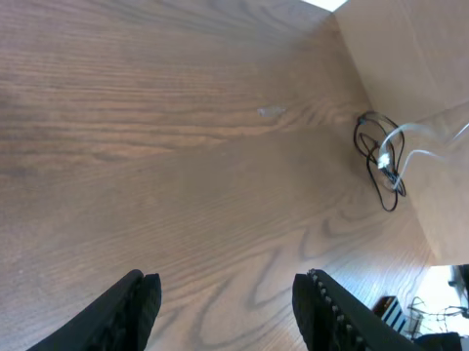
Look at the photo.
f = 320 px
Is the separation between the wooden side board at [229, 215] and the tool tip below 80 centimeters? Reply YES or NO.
YES
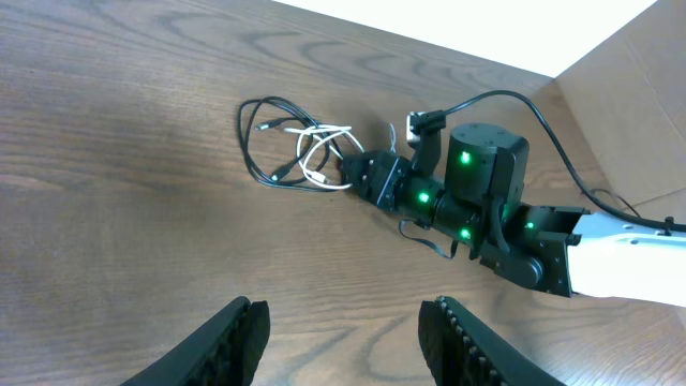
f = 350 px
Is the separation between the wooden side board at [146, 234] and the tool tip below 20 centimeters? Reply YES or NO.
NO
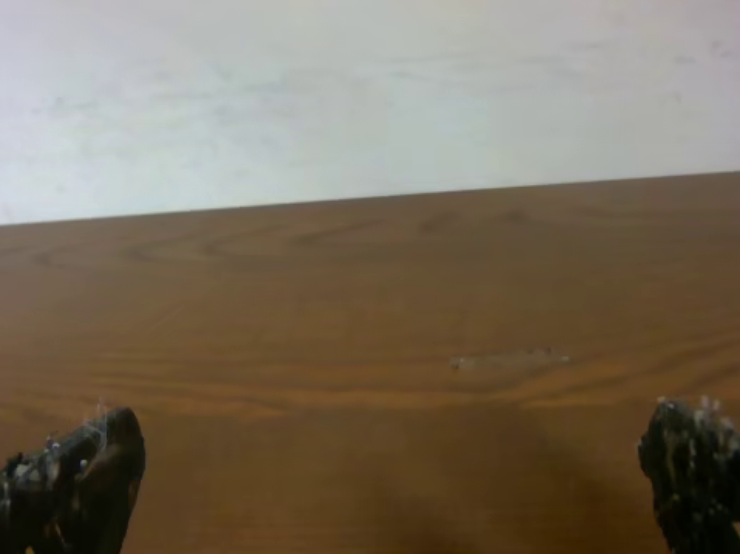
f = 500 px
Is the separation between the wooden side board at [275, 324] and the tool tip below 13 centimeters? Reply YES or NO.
NO
